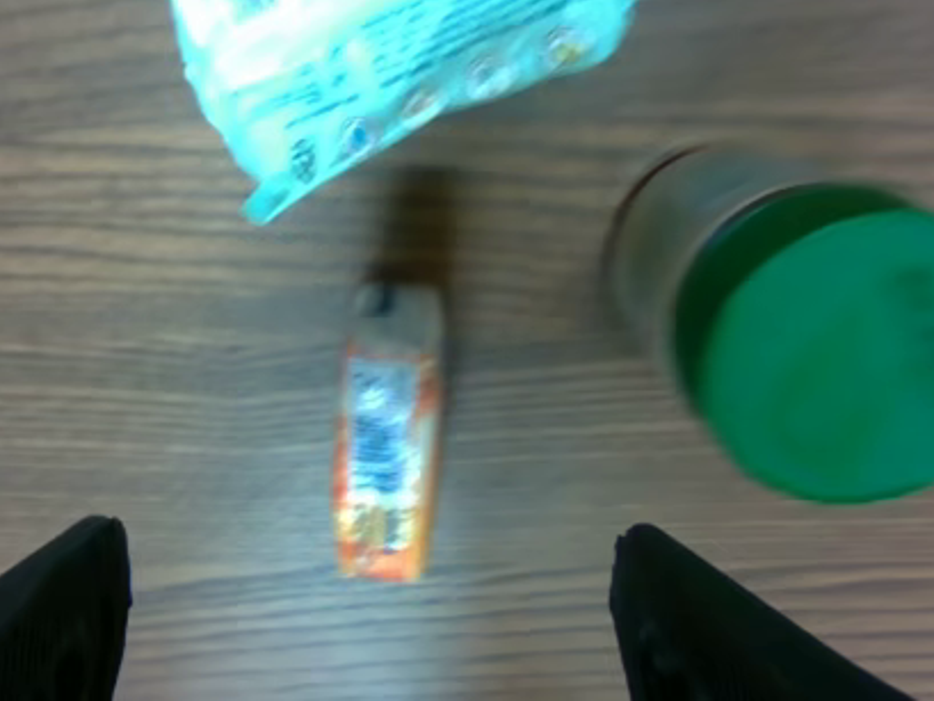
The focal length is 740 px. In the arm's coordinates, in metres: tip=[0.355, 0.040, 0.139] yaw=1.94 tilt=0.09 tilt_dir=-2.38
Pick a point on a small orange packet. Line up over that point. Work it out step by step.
Small orange packet: at (391, 403)
Where the gripper would land: (395, 239)
Offset right in the picture ≈ 0.001 m
Offset up in the picture ≈ -0.026 m
Picture right, in the arm's axes = (cos(yaw), sin(yaw)) = (cos(1.94), sin(1.94)) = (-0.361, 0.933)
Picture up, in the arm's axes = (-sin(yaw), cos(yaw)) = (-0.933, -0.361)
Move = offset right × picture right + offset up × picture up = 0.001 × (-0.361, 0.933) + (-0.026) × (-0.933, -0.361) = (0.024, 0.010) m
Goal = tip + move = (0.355, 0.040) + (0.024, 0.010) = (0.379, 0.050) m
Distance to move = √(0.024² + 0.010²) = 0.026 m
Lined up to begin with (within 0.02 m)? 0.026 ≥ 0.02, so no
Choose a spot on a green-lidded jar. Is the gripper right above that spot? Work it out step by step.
Green-lidded jar: at (827, 309)
Where the gripper would land: (395, 239)
Offset right in the picture ≈ 0.085 m
Offset up in the picture ≈ 0.013 m (measured in the arm's xy plane; from this camera angle, the point appears below the landing spot)
Picture right, in the arm's axes = (cos(yaw), sin(yaw)) = (cos(1.94), sin(1.94)) = (-0.361, 0.933)
Picture up, in the arm's axes = (-sin(yaw), cos(yaw)) = (-0.933, -0.361)
Move = offset right × picture right + offset up × picture up = 0.085 × (-0.361, 0.933) + 0.013 × (-0.933, -0.361) = (-0.043, 0.075) m
Goal = tip + move = (0.355, 0.040) + (-0.043, 0.075) = (0.312, 0.115) m
Distance to move = √((-0.043)² + 0.075²) = 0.086 m
Lined up (within 0.02 m)? 0.086 ≥ 0.02, so no
